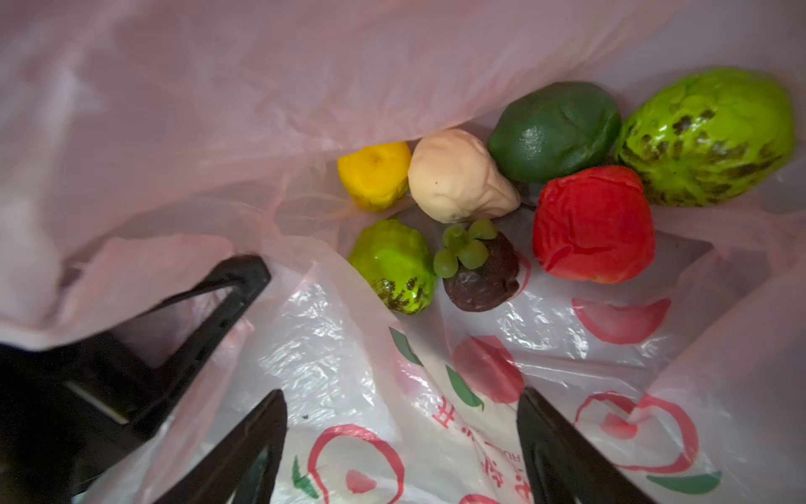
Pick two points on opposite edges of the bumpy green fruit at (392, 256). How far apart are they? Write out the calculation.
Physical size ~ 7.4 cm
Edge pixels: (367, 227), (431, 301)
Apparent size = sqrt((431 - 367)**2 + (301 - 227)**2) = 98 px
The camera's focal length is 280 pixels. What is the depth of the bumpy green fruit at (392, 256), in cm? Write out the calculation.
Depth = focal length * physical size / apparent size = 280 * 7.4 / 98 = 21.1 cm
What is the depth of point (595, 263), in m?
0.165
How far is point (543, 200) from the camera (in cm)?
18.7
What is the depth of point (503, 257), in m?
0.191
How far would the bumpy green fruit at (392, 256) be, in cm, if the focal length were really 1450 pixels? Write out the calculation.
Depth = focal length * physical size / apparent size = 1450 * 7.4 / 98 = 109.5 cm
